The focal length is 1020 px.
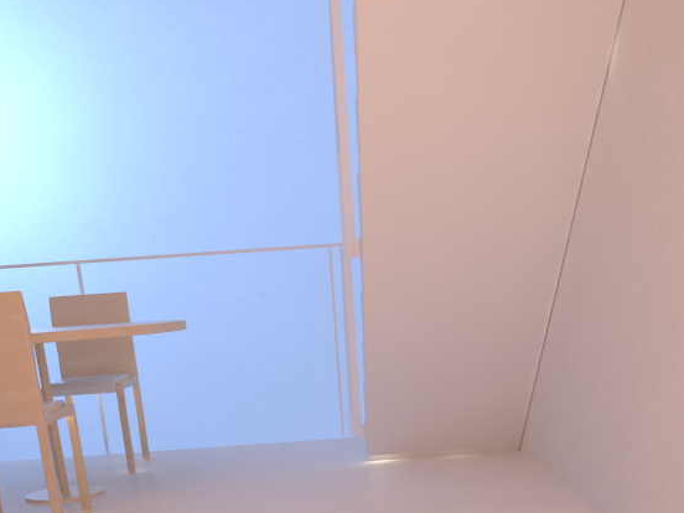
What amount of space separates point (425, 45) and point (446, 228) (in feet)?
1.14

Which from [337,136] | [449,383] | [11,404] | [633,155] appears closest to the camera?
[633,155]

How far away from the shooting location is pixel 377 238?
76.8 inches

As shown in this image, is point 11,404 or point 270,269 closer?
point 11,404

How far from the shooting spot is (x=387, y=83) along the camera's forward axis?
5.68 ft

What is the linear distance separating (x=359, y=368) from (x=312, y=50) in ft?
7.51

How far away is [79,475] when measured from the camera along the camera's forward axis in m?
2.03

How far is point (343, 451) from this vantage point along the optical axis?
104 inches

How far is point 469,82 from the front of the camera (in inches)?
68.4

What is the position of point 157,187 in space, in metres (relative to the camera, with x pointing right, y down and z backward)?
(-1.43, -0.47, -9.02)

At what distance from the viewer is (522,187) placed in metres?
1.89

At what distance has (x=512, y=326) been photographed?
215 centimetres

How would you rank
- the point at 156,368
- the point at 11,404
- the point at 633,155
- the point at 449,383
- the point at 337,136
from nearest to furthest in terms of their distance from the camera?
the point at 633,155 < the point at 11,404 < the point at 449,383 < the point at 337,136 < the point at 156,368

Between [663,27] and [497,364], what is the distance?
2.92 ft

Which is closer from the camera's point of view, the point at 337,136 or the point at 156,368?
the point at 337,136

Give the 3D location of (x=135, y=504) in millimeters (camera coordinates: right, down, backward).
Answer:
(-425, 467, -2095)

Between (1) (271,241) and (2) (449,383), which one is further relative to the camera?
(1) (271,241)

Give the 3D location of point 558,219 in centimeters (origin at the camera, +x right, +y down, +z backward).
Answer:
(37, -6, -194)

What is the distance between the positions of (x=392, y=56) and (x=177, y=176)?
745 cm

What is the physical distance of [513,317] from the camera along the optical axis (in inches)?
83.7

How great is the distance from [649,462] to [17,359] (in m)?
1.05

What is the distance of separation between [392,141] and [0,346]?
0.71 m

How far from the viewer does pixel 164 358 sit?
29.5 ft
